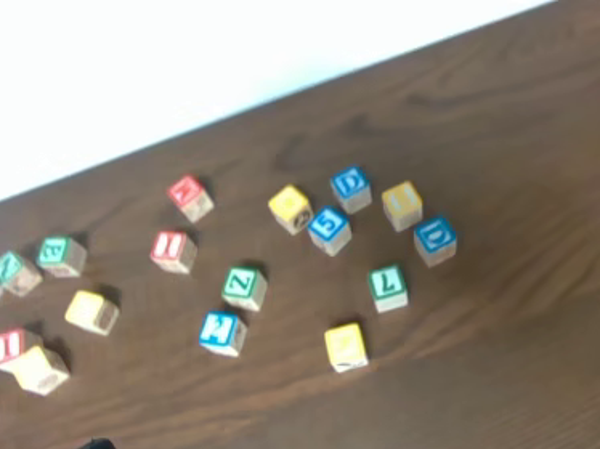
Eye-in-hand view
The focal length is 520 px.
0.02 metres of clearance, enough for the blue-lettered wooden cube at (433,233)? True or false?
false
